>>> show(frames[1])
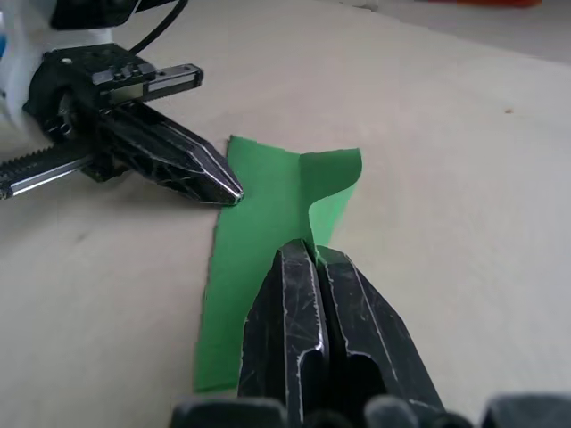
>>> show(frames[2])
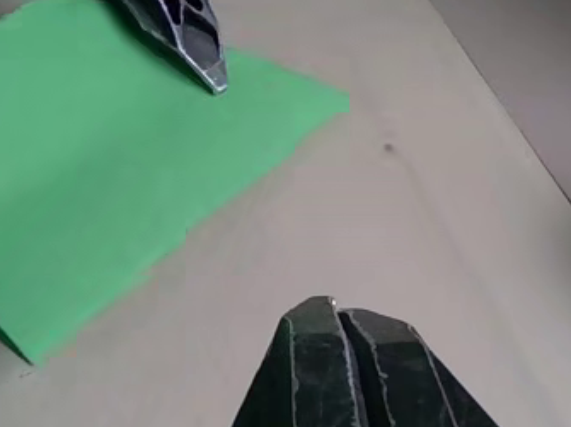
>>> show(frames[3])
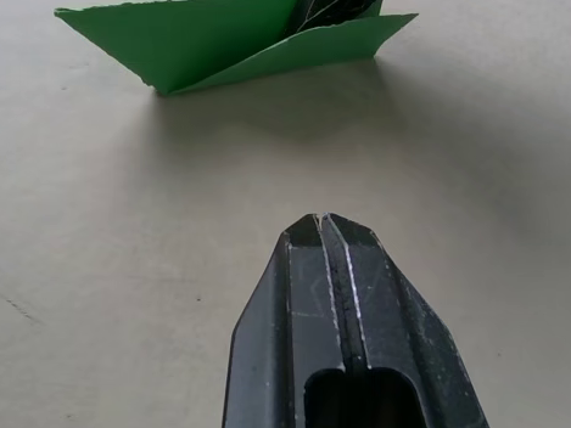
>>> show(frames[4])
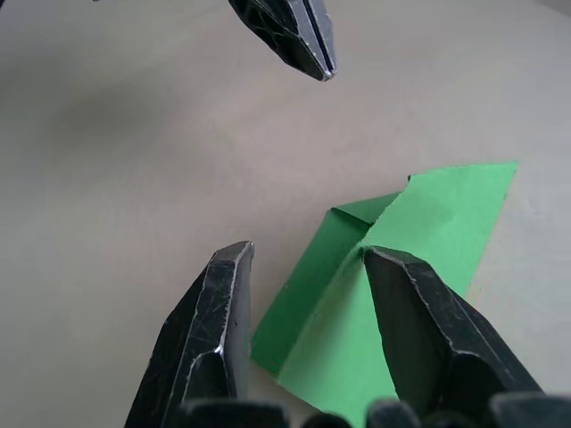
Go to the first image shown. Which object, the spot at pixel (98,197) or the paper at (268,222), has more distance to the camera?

spot at pixel (98,197)

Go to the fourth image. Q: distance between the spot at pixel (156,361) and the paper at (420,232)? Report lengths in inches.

3.6

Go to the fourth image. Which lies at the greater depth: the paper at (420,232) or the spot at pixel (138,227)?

spot at pixel (138,227)

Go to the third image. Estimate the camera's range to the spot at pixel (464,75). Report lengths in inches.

8.9

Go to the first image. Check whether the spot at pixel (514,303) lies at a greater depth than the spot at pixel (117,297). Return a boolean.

False

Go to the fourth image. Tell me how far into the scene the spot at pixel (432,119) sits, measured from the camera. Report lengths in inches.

7.3

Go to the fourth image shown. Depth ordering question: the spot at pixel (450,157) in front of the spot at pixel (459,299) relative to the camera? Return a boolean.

False

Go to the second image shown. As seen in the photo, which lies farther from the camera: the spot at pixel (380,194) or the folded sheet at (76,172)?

spot at pixel (380,194)

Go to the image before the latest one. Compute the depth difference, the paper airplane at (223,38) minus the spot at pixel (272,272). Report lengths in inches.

3.7

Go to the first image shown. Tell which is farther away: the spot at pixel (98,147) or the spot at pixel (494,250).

spot at pixel (98,147)

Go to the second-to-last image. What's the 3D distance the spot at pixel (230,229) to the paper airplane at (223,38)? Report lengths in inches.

2.7

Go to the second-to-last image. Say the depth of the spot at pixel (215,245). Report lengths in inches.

5.9

